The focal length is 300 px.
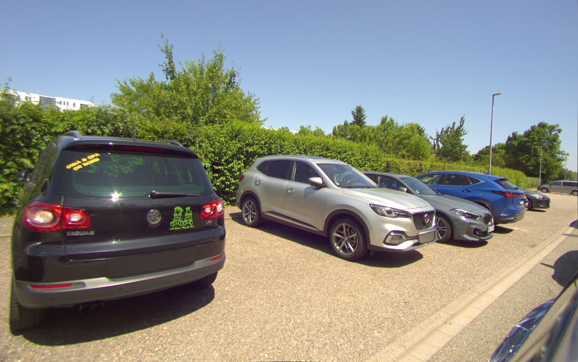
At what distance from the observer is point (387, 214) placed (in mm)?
4547

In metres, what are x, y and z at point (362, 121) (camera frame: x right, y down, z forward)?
(15.18, -10.47, 58.49)

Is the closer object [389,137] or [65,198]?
[65,198]

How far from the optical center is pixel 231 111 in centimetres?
1209

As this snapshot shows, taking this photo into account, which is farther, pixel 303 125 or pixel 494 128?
pixel 303 125

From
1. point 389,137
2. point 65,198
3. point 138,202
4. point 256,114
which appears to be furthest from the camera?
point 389,137

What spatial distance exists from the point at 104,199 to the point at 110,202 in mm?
190

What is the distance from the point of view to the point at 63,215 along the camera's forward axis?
222cm

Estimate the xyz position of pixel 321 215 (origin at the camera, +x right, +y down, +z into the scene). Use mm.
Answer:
(644, 645, 5318)

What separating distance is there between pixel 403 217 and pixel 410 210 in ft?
0.62

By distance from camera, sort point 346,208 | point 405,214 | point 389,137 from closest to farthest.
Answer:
point 405,214 < point 346,208 < point 389,137

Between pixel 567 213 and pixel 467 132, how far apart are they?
15.0m

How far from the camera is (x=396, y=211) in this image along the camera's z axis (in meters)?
4.58

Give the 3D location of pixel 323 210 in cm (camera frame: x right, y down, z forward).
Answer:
(67, 55, 529)

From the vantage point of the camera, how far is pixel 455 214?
641cm

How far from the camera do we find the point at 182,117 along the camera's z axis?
9.71 metres

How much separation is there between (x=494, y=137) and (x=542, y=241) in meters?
22.4

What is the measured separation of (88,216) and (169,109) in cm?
834

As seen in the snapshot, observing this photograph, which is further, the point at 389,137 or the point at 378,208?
the point at 389,137

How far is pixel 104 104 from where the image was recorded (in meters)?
7.48

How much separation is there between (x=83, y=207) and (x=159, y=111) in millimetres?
8961

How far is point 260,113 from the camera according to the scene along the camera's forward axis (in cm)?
1505

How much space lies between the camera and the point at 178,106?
359 inches
